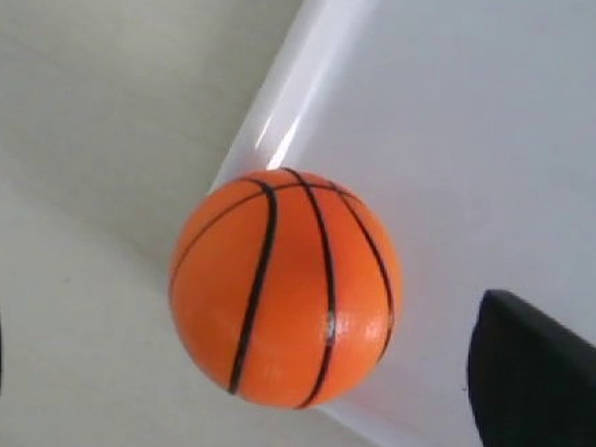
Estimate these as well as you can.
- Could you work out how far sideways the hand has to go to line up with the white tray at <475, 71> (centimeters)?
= 7.1 to the right
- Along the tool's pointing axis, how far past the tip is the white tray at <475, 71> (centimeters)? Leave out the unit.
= 9.5
